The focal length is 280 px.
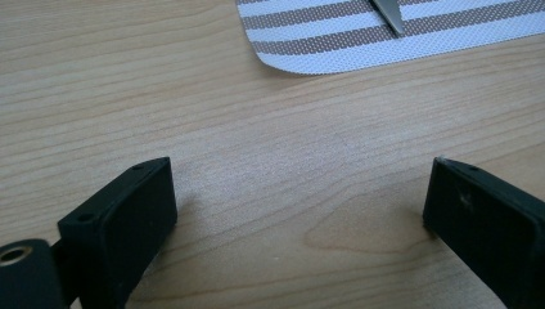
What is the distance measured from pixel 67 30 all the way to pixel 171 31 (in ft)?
0.177

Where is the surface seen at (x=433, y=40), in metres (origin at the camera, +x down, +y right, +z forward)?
(-0.057, 0.080, 0.139)

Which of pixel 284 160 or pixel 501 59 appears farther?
pixel 501 59

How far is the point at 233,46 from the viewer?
13.7cm

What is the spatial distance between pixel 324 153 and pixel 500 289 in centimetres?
6.5

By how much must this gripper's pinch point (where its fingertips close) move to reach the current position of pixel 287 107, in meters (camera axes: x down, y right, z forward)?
(-0.028, -0.003, 0.007)

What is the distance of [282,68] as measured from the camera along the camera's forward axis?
4.82 inches

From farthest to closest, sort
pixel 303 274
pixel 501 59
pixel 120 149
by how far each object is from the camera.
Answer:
pixel 501 59 > pixel 120 149 > pixel 303 274

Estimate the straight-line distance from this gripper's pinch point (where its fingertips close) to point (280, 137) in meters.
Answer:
0.016

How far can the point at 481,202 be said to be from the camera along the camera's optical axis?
0.067 m

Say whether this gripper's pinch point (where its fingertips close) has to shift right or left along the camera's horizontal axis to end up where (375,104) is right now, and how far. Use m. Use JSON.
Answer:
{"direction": "right", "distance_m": 0.035}

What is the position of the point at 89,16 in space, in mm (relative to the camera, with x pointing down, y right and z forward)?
(-74, -98, 147)

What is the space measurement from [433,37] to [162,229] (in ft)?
0.494

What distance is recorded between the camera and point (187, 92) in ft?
0.408

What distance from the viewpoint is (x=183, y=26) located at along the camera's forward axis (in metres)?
0.144

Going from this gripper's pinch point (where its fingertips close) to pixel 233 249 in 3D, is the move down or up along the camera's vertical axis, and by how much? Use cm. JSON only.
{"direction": "down", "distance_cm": 2.4}

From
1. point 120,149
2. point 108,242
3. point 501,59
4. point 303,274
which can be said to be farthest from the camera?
point 501,59

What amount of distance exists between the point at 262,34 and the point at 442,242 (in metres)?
0.118

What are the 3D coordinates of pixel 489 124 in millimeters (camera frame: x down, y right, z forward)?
(-13, 92, 117)

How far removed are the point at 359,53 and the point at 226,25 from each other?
69mm

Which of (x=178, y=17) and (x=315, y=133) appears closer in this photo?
(x=315, y=133)

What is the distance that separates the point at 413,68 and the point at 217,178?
4.05 inches

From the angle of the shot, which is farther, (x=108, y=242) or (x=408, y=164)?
(x=408, y=164)

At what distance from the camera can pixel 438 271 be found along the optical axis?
0.299 feet

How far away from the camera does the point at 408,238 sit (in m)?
0.096

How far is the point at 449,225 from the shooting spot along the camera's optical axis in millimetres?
78

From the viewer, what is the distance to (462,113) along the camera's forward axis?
120 mm
